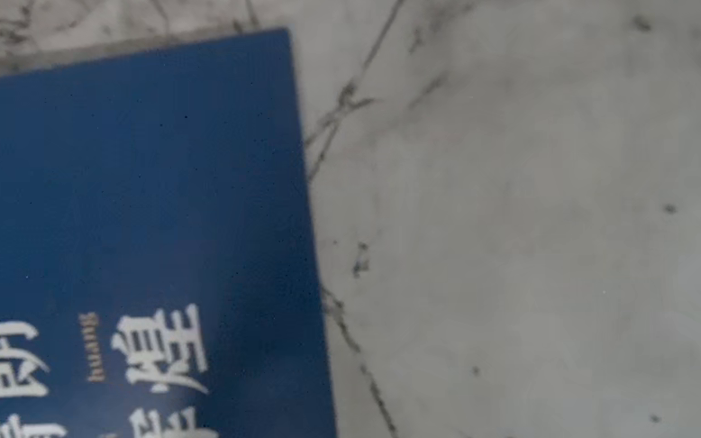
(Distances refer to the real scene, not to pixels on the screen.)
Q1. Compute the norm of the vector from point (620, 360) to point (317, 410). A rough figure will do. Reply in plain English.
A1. The distance is about 2 in.

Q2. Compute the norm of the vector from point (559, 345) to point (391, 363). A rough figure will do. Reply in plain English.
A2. The distance is about 1 in.

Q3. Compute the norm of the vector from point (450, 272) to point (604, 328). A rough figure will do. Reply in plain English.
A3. The distance is about 1 in.

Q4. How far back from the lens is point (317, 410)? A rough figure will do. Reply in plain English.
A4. Depth: 4 in.

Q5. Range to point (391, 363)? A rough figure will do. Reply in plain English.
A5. The camera is 4 in from point (391, 363).

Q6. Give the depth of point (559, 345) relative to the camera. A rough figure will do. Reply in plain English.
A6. 4 in or so.

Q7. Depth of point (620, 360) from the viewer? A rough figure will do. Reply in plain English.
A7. Maybe 4 in.

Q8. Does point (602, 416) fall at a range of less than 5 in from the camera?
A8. yep

